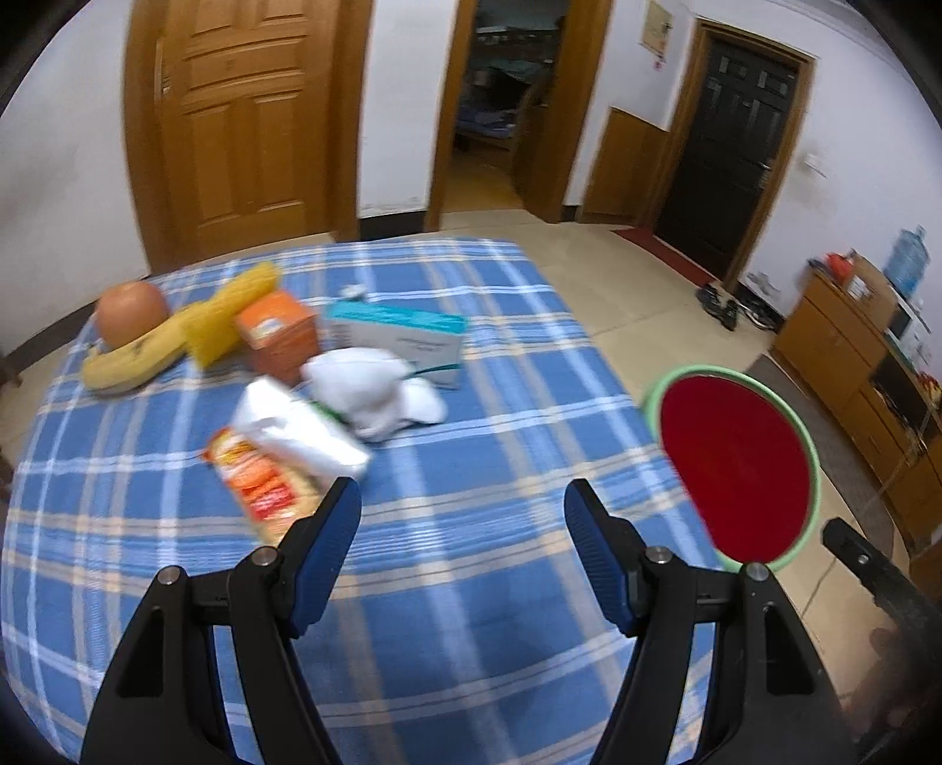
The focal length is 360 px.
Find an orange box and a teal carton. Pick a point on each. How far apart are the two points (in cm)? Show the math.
Orange box: pixel (279, 330), depth ≈ 19.2 cm
Teal carton: pixel (427, 338), depth ≈ 21.7 cm
Difference in the image plane ≈ 8.7 cm
Depth difference = 21.7 - 19.2 = 2.5 cm
Distance = sqrt(difference in the image plane^2 + depth difference^2) = sqrt(8.7^2 + 2.5^2) = 9.1 cm
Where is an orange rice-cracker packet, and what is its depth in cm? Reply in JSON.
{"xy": [272, 495], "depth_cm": 15.5}
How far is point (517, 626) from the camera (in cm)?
14.9
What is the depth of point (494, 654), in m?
0.138
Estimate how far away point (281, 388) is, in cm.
16.4
